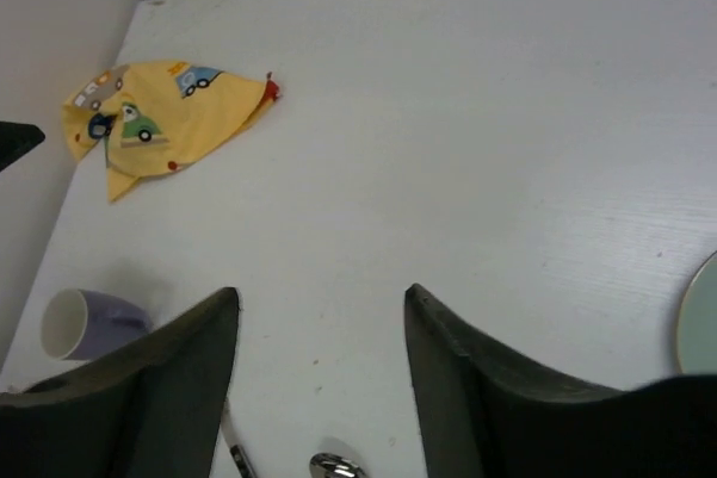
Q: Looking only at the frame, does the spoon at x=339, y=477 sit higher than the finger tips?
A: no
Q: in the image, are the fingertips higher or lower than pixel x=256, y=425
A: higher
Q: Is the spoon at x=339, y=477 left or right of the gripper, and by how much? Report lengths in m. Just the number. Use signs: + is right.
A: 0.007
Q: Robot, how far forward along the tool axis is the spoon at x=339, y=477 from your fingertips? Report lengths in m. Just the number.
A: 0.022
